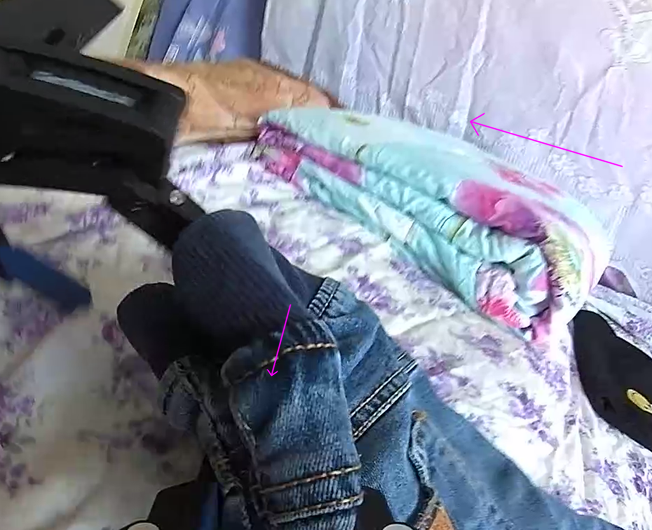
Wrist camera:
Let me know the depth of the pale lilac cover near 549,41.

63.6 centimetres

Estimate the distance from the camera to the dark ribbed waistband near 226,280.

10.6 centimetres

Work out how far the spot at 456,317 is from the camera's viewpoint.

36.4 centimetres

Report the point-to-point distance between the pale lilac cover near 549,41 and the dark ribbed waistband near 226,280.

81.0 centimetres

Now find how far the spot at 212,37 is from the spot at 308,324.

129.2 centimetres

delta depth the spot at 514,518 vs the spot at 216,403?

5.2 centimetres

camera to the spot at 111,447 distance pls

14.0 centimetres

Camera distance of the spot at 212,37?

113.6 centimetres

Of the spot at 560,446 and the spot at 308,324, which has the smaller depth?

the spot at 308,324

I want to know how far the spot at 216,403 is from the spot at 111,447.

7.5 centimetres

